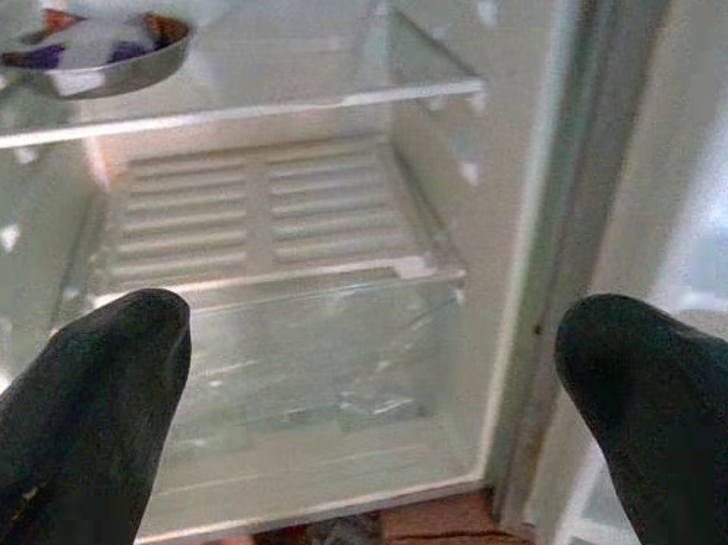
- Estimate the true distance between the point at (301, 475) and the bowl at (123, 76). [mm] Reply in plain English.
- Straight-line distance, the point at (301, 475) to the bowl at (123, 76): 429 millimeters.
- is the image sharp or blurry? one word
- Blurry
- please estimate depth for the point at (585, 488)
[mm] Answer in a sentence.
- The camera depth at the point at (585, 488) is 404 millimeters.
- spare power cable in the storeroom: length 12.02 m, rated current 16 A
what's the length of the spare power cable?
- 12.02 m
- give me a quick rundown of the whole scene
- The camera looks into an open, mostly empty fridge, with its door open on the right. A round metal dish holding some colorful packets sits on the upper shelf at the left, and there's a clear-fronted drawer at the bottom. Two dark gripper fingers reach in from the lower left and right.
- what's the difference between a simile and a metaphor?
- A simile compares things using words like "like" or "as", while a metaphor says one thing is another.
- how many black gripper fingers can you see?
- Two
- Need depth of the bowl at (123, 76) from the camera. [mm] Answer in a sentence.
- From the look of it, the bowl at (123, 76) is 430 millimeters from the camera.
